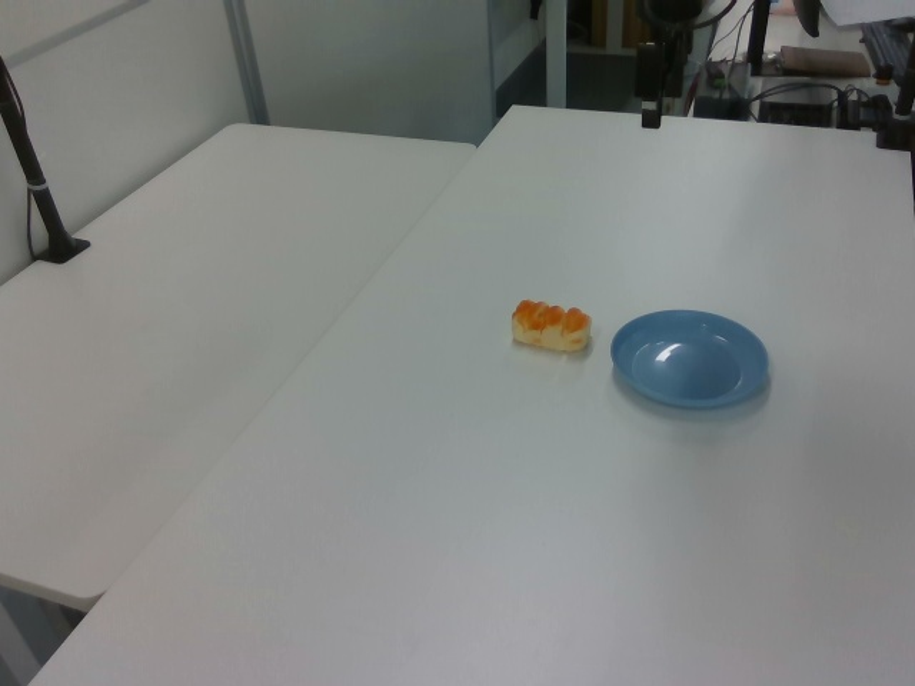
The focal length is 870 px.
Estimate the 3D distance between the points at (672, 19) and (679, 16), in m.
0.008
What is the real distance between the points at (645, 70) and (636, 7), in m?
0.074
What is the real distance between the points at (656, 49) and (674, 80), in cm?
13.6
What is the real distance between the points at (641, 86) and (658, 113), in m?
0.045
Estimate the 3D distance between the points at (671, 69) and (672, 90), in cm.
10.0
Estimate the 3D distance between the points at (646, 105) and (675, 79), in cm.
10.0
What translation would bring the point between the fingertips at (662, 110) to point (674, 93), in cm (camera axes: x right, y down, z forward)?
2.0, -2.8, 2.6
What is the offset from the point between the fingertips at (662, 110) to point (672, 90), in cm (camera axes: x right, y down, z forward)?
1.8, -3.1, 2.5
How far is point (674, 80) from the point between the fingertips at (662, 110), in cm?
4.8
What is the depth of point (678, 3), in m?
0.934
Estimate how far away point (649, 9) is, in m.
0.948
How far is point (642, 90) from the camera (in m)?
0.968
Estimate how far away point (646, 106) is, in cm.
99.3
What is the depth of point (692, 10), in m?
0.944
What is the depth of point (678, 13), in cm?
94.1
